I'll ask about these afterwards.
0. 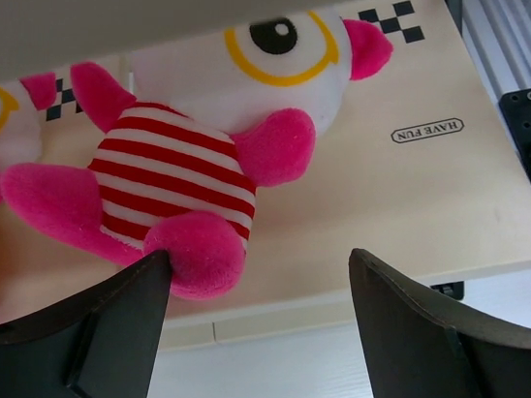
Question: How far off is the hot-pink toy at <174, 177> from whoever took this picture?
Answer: ~0.167 meters

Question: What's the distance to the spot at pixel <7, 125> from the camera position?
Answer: ~0.215 meters

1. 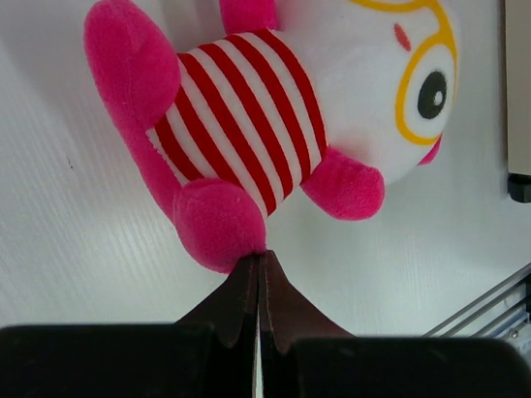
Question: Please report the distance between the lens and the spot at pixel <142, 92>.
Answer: ~0.144 meters

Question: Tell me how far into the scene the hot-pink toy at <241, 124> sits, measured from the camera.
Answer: ~0.158 meters

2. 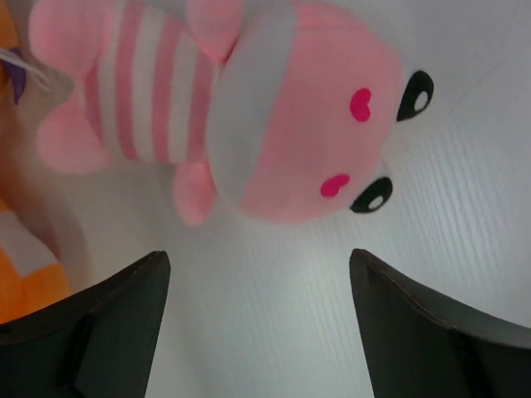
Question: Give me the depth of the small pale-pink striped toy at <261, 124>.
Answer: ~0.171 meters

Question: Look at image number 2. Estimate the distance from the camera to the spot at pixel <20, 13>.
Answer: ~0.241 meters

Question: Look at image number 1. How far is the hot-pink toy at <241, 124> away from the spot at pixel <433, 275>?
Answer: ~0.282 meters

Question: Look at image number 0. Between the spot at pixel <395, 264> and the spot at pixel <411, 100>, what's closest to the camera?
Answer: The spot at pixel <395, 264>

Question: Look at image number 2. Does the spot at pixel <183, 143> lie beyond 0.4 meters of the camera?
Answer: No

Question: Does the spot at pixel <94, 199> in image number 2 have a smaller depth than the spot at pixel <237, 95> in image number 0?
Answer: No

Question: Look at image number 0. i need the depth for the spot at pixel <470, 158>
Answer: ~0.217 meters

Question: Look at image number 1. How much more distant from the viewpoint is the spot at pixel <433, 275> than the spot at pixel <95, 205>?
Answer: ~0.152 meters

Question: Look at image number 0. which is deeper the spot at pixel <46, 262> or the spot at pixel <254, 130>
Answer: The spot at pixel <46, 262>

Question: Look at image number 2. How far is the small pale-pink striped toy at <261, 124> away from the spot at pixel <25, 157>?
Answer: ~0.180 meters

